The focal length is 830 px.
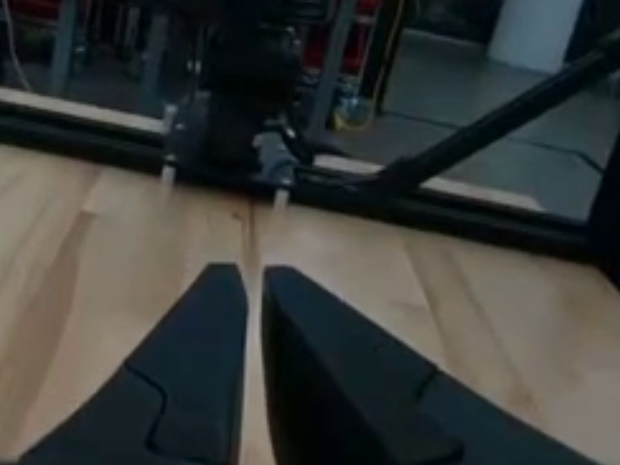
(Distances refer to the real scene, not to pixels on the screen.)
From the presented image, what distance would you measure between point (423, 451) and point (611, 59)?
804 millimetres

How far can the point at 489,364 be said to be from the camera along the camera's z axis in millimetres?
602

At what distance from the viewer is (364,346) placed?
0.271ft

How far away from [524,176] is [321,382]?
156.28 inches

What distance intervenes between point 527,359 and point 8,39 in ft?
9.561

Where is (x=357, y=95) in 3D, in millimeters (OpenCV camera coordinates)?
(221, -694, 4174)

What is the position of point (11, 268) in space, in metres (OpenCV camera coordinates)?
(-0.203, 0.025, 0.539)

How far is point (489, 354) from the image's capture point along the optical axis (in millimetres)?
615

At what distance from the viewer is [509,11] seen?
5406 millimetres

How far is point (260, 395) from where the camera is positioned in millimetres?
488

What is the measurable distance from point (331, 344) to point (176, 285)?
0.509 metres

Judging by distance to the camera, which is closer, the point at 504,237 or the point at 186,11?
the point at 186,11

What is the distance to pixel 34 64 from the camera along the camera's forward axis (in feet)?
10.988

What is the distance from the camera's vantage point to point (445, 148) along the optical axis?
816mm

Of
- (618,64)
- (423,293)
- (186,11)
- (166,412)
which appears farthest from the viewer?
(618,64)

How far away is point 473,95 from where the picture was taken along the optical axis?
194.23 inches

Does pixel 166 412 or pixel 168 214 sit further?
pixel 168 214

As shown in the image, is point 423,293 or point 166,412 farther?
point 423,293

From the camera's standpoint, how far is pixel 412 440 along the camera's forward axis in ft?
0.215

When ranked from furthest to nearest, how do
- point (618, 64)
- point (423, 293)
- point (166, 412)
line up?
point (618, 64)
point (423, 293)
point (166, 412)

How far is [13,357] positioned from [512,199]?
63.5 centimetres

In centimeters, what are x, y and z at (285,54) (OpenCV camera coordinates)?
(-2.3, -16.0, 73.5)

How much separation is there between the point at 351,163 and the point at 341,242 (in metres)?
0.175
